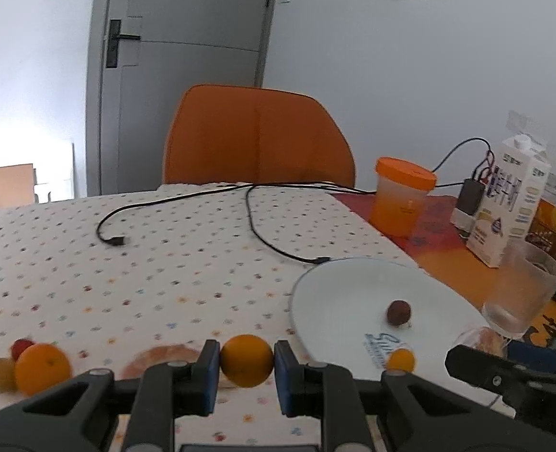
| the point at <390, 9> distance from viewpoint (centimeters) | 102.8 |
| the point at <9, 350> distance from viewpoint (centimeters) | 21.6 |
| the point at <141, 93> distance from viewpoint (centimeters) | 153.5 |
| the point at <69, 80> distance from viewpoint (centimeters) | 133.8 |
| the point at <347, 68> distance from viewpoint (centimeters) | 126.9 |
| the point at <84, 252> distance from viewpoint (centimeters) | 36.3 |
